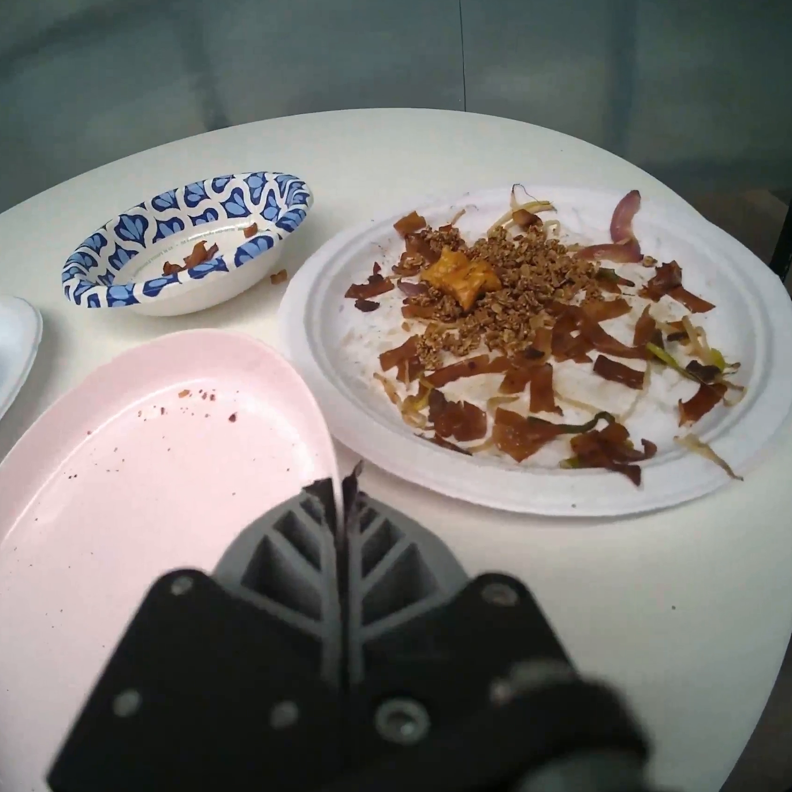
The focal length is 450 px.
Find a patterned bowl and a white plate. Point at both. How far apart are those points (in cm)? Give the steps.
Patterned bowl: at (242, 213), depth ≈ 37.0 cm
White plate: at (333, 341), depth ≈ 24.3 cm
Gap in the image plane ≈ 13.8 cm
Depth gap = 37.0 - 24.3 = 12.7 cm
Total distance = √(gap in the image plane² + depth gap²) = √(13.8² + 12.7²) = 18.8 cm
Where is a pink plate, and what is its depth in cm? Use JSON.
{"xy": [197, 431], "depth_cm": 19.3}
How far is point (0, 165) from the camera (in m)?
0.78
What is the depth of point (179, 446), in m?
0.19
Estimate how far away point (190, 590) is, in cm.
7.5
